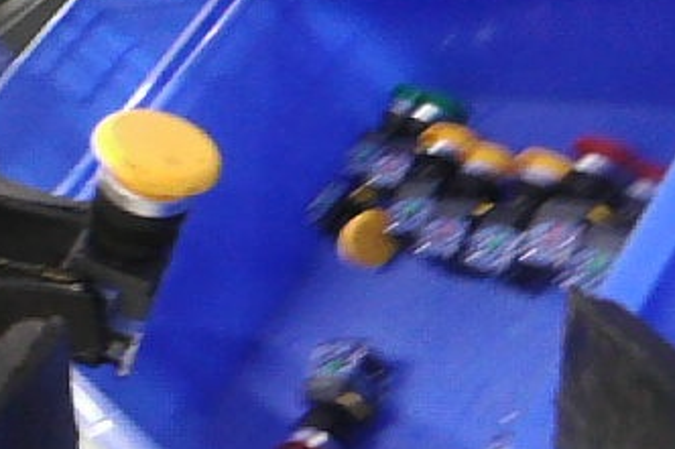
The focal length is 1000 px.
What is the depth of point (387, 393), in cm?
56.4
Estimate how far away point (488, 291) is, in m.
0.564
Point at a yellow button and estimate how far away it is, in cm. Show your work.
Position in the image: (159, 153)
Edges: (96, 155), (220, 155)
Size in the image = 220 - 96 = 124 px
True size ~ 3.7 cm
Depth = focal length * true size / size in the image = 1000 * 3.7 / 124 = 29.8 cm
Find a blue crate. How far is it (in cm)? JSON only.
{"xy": [127, 31], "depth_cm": 106.1}
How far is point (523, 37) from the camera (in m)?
0.588
